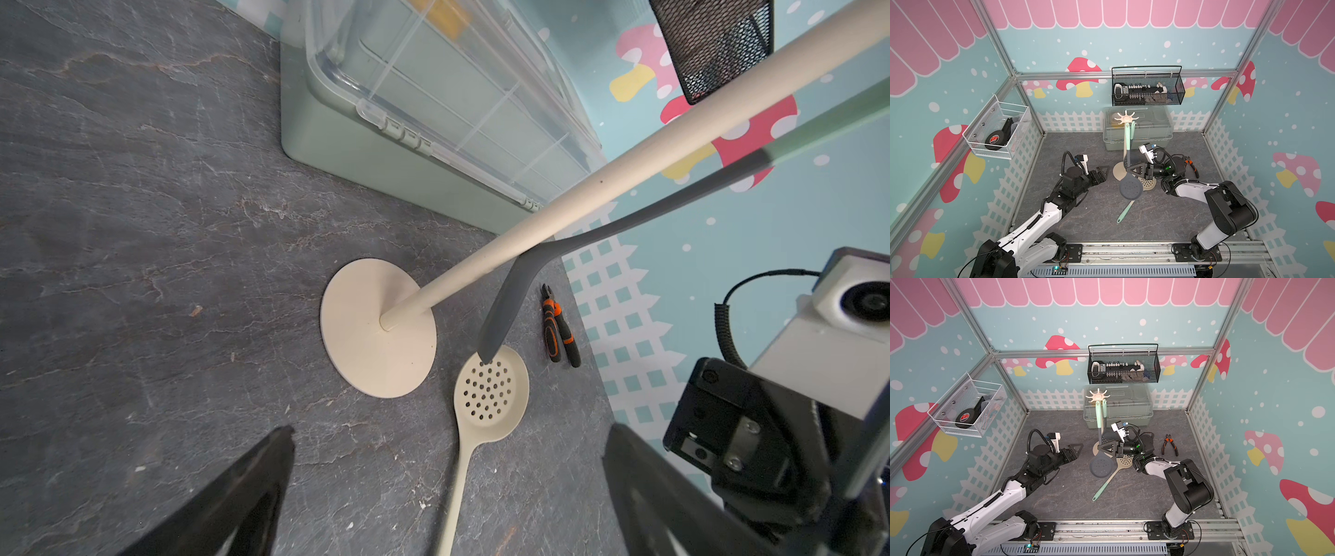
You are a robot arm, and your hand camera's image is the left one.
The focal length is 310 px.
- sideways move to the cream skimmer at [490, 390] (cm; count right as positive): +5.0
- the cream skimmer at [490, 390] approach depth from the gripper tips (cm): 21.0
